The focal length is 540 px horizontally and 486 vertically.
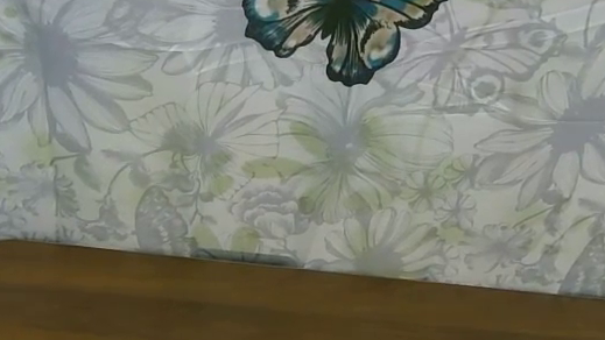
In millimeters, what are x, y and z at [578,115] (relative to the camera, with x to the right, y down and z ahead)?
(311, -69, 627)

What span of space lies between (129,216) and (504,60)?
49.3cm

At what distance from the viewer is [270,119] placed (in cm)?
64.3

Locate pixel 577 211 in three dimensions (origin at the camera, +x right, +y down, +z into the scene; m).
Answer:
(0.352, 0.058, 0.719)

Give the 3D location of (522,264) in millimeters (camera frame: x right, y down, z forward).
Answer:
(299, 142, 764)

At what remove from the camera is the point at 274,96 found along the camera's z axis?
627 mm

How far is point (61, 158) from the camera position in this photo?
2.088 ft

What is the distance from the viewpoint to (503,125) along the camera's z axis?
0.633 metres

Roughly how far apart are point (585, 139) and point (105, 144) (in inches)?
22.14

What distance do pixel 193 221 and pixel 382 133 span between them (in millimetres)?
272

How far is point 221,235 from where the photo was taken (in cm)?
74.2

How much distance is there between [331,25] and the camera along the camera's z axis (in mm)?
569

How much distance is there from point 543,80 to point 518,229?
0.751 ft

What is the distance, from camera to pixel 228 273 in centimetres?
74.5

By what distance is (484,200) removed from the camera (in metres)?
0.696

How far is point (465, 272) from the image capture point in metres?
0.762

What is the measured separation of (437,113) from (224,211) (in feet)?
1.004
